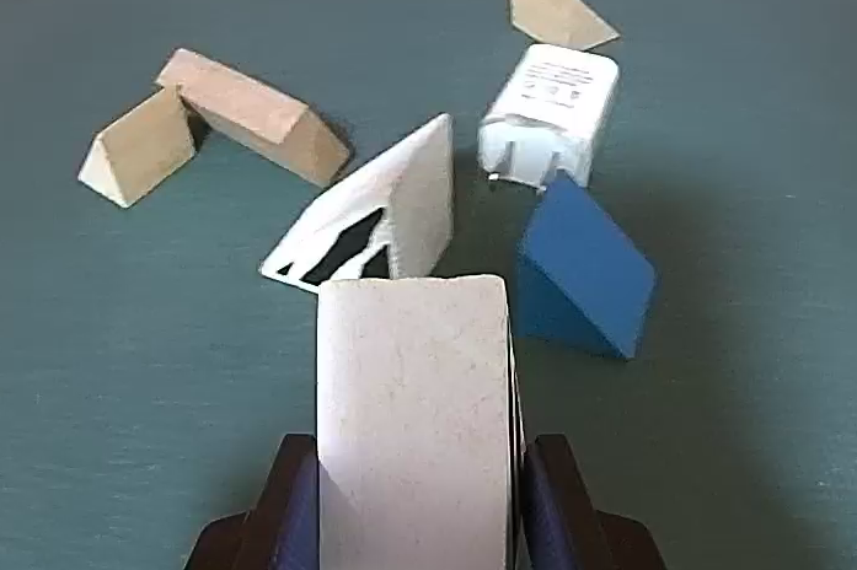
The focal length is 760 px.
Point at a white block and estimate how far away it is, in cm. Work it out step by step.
Pixel: (416, 372)
Opposite edges: (320, 466), (514, 466)
Apparent size = 514 − 320 = 194 px
Physical size ≈ 2.9 cm
Distance = focal length × physical size / apparent size = 760 × 2.9 / 194 = 11.4 cm
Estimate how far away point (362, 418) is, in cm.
11.2
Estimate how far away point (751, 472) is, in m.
0.145
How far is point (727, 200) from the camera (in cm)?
20.2
